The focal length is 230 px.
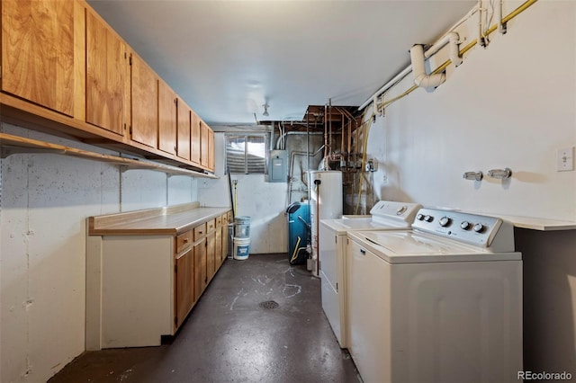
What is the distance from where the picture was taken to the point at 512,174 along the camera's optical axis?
1300 millimetres

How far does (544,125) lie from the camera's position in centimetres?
114

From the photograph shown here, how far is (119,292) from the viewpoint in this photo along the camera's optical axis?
177cm

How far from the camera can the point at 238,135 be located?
173 inches

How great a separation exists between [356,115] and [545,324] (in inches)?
121

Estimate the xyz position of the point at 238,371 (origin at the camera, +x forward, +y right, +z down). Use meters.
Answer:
(1.55, -0.33, 1.21)

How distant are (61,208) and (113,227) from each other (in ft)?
1.31

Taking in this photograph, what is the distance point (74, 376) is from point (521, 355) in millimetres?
2550

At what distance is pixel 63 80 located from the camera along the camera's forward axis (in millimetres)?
1134

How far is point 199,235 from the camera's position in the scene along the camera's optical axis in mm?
2486

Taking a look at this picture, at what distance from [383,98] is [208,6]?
2051 millimetres

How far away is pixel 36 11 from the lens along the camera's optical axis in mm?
1015

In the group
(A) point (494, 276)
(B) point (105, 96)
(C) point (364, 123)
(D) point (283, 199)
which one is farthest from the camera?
(D) point (283, 199)

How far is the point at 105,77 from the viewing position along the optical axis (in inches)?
55.6

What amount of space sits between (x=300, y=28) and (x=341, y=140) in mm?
2507

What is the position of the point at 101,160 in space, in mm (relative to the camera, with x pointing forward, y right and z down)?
(1610, -1295, -215)

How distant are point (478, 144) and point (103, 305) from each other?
9.44 feet

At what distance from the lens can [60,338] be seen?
1.53 metres

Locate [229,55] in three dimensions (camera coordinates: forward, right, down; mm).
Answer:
(2068, -525, -1215)

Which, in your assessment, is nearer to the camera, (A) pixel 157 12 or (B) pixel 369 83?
(A) pixel 157 12

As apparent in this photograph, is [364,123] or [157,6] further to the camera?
[364,123]

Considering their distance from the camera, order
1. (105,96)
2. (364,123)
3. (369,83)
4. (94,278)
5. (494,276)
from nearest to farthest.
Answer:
(494,276), (105,96), (94,278), (369,83), (364,123)

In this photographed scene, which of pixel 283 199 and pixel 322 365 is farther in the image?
pixel 283 199
